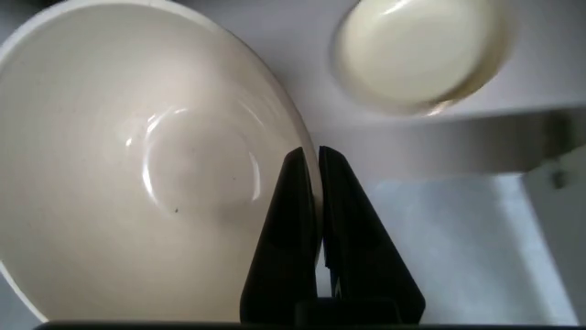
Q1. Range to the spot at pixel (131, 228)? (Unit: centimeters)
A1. 16.6

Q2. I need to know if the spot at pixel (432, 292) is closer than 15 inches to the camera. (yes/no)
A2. no

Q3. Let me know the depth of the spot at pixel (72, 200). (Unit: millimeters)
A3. 156

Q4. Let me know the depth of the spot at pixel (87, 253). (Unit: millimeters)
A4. 154

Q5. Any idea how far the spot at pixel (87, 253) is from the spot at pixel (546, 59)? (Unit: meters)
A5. 0.362

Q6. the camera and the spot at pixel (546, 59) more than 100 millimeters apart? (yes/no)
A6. yes

